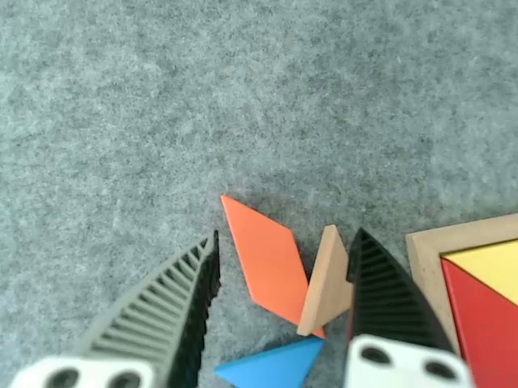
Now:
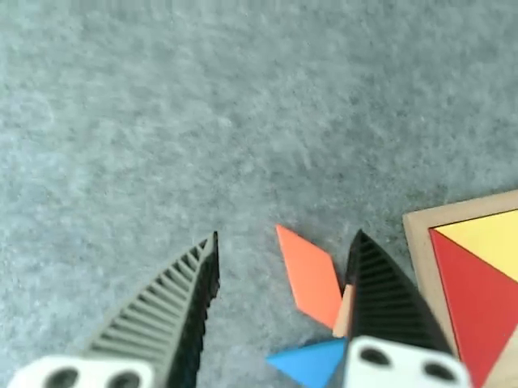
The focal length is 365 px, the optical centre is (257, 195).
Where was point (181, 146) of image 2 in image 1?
[100, 103]
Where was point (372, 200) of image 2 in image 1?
[342, 160]
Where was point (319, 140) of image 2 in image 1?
[274, 90]
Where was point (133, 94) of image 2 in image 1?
[37, 41]
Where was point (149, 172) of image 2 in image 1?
[58, 137]
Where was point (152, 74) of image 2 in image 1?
[62, 16]
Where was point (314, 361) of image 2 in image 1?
[276, 370]
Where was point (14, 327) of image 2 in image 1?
out of view
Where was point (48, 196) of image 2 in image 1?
out of view
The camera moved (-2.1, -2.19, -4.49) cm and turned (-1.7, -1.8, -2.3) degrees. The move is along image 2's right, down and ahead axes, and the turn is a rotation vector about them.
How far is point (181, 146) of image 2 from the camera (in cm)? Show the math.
In image 1: (100, 103)
Lens distortion: small
Without the rotation = (100, 103) rotated by (1.7, 1.8, 2.3) degrees = (116, 87)
Disparity in x = 116 - 181 = -65 px
Pixels from centre = 116 - 257 = -141 px
Depth = (focal length * move right - pixels from centre * move ahead) / disparity = (365 * (-2.1) - (-141) * (-4.49)) / (-65) = (-766.5 - 633.09) / (-65) = -1399.59 / (-65) = 21.5 cm
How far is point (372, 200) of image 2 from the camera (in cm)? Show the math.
In image 1: (342, 160)
Lens distortion: small
Without the rotation = (342, 160) rotated by (1.7, 1.8, 2.3) degrees = (356, 152)
Disparity in y = 152 - 200 = -48 px
Pixels from centre = 152 - 195 = -43 px
Depth = (focal length * move down - pixels from centre * move ahead) / disparity = (365 * (-2.19) - (-43) * (-4.49)) / (-48) = (-799.35 - 193.07) / (-48) = -992.42 / (-48) = 20.7 cm
